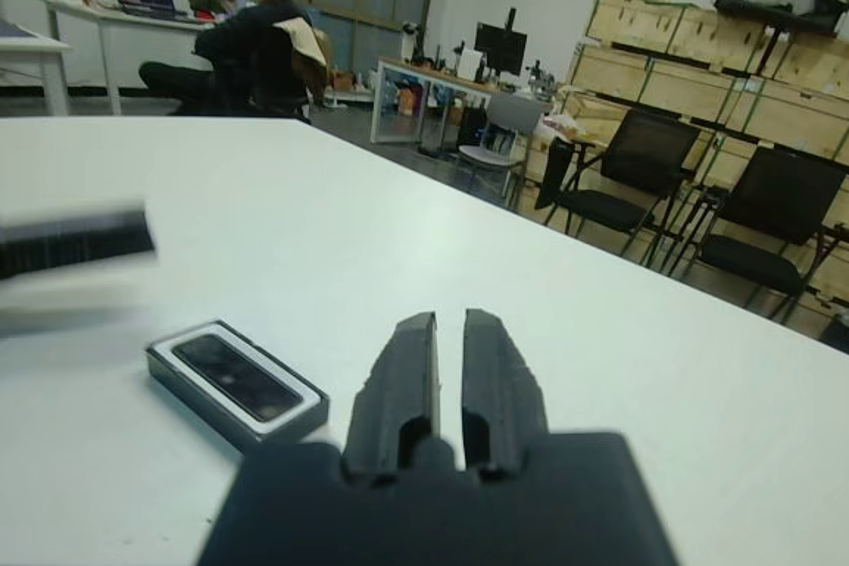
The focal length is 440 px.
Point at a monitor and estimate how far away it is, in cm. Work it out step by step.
Location: (499, 43)
Endpoints: (475, 44), (523, 55)
Apparent size = sqrt((523 - 475)^2 + (55 - 44)^2) = 49 px
Real size: about 39.3 cm
Depth = focal length * real size / apparent size = 440 * 39.3 / 49 = 352.9 cm
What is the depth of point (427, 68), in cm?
338.6
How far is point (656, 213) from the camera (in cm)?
232.8
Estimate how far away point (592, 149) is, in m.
2.42
